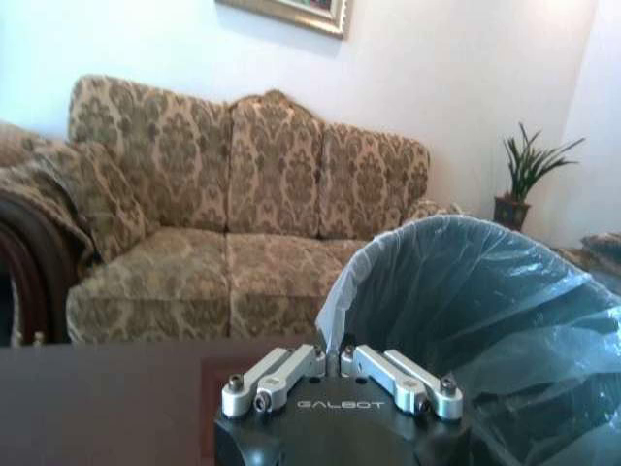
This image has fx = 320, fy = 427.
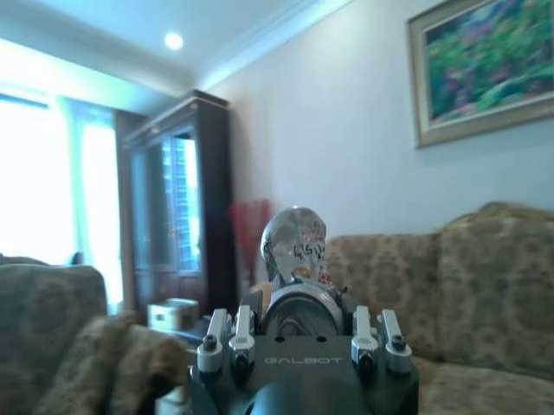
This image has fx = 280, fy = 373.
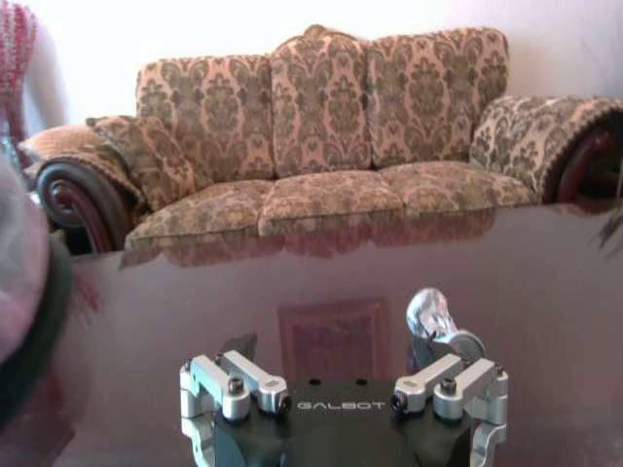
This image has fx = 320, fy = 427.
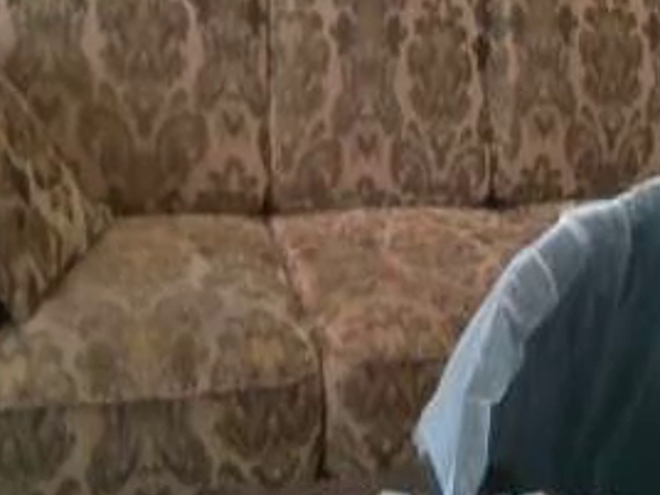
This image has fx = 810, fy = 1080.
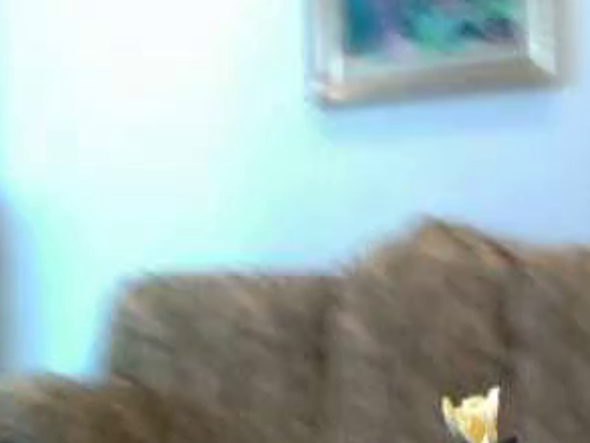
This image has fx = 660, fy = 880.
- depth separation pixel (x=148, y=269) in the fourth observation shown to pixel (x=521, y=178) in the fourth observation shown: 0.45 m
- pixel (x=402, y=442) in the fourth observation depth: 1.29 m
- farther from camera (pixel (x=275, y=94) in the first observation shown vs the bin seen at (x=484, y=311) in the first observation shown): pixel (x=275, y=94) in the first observation shown
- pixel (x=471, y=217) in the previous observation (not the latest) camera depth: 1.76 m
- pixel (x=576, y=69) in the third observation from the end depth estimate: 1.98 m
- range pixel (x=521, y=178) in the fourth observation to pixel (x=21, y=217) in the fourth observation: 1.11 m
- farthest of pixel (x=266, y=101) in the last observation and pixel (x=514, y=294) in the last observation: pixel (x=266, y=101) in the last observation
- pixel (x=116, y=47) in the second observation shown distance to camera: 2.90 m
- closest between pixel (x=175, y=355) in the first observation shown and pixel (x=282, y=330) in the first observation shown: pixel (x=175, y=355) in the first observation shown
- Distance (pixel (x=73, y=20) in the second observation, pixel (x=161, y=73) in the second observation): 0.89 m
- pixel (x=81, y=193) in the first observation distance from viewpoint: 1.16 m
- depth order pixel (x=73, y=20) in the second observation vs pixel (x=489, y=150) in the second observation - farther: pixel (x=73, y=20) in the second observation
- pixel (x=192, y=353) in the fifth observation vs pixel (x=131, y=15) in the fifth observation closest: pixel (x=192, y=353) in the fifth observation
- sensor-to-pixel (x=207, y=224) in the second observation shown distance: 2.70 m
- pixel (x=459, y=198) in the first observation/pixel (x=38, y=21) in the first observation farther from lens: pixel (x=459, y=198) in the first observation
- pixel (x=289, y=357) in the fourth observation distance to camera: 1.27 m
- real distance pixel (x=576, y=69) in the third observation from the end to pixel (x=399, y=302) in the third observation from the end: 2.26 m
